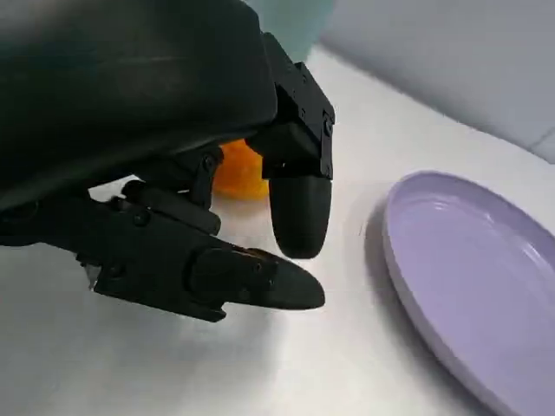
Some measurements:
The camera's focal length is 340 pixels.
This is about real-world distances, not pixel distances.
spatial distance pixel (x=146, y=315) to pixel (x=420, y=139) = 0.306m
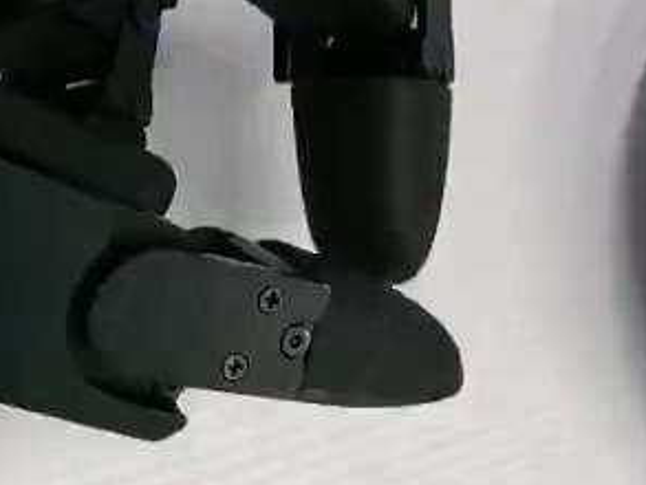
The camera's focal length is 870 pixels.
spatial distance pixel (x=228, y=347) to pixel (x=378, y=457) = 0.129m
